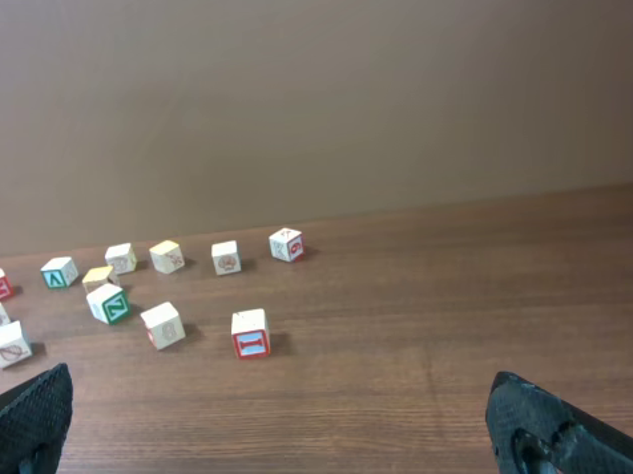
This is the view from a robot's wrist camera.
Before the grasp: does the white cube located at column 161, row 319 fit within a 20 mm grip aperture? nope
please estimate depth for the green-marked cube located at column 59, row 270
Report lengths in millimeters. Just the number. 555
